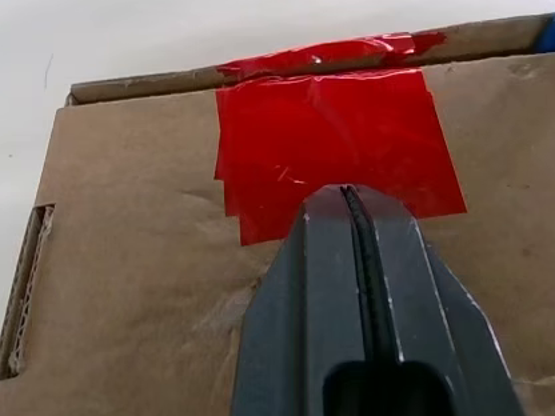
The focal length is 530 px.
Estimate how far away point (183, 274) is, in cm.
9.9
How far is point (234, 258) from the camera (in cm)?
10.0
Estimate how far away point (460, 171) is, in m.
0.107
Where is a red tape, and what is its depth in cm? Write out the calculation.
Pixel: (331, 151)
Endpoints: (216, 168), (443, 134)
Size in the image = √((443 − 216)² + (168 − 134)²) = 230 px
Real size ≈ 4.9 cm
Distance from the camera = focal length × real size ÷ size in the image = 530 × 4.9 ÷ 230 = 11.3 cm
